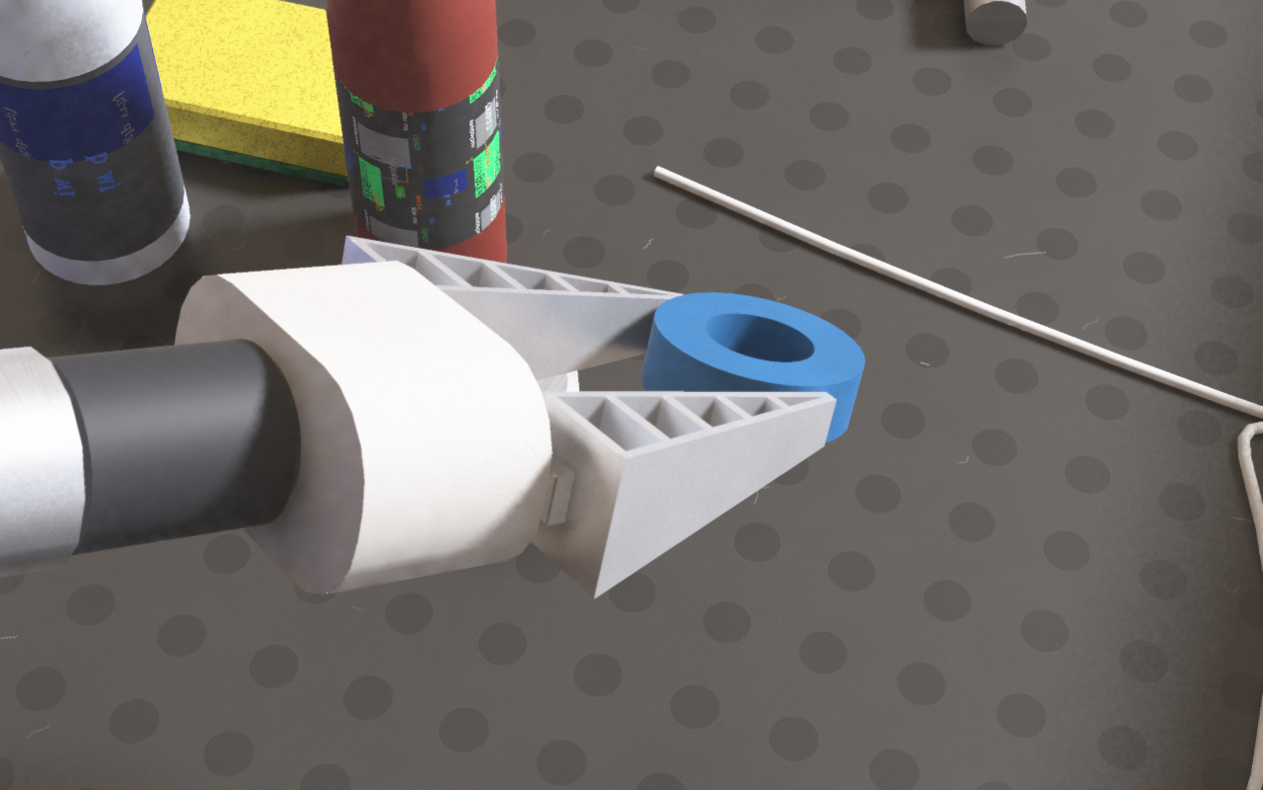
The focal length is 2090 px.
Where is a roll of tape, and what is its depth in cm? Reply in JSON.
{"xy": [755, 333], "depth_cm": 61.2}
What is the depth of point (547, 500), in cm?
50.3
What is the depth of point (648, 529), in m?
0.511
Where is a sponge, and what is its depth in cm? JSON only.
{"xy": [251, 84], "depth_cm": 86.8}
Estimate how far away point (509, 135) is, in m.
0.894
